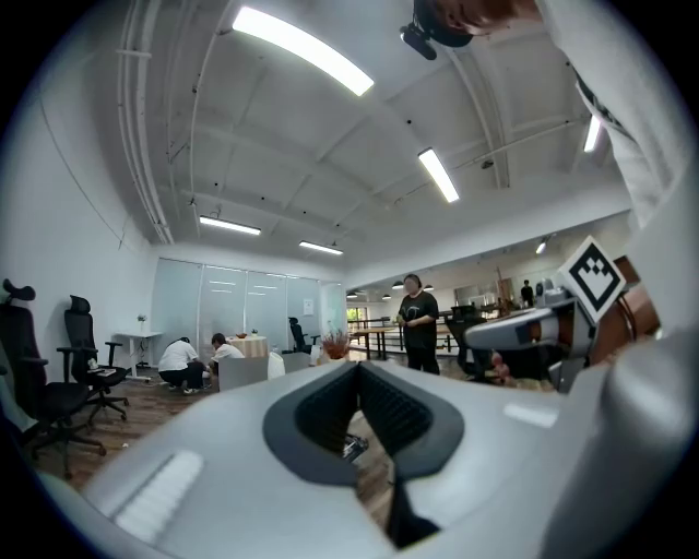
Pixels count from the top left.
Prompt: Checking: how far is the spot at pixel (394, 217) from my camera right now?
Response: 4.31 metres

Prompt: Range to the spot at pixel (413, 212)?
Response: 4.09 metres

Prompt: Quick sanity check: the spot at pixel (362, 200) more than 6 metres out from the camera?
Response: no

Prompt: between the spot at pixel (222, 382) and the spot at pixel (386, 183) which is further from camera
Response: the spot at pixel (386, 183)

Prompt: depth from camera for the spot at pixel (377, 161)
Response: 2.58 metres

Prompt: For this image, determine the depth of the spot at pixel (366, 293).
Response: 5.93 metres

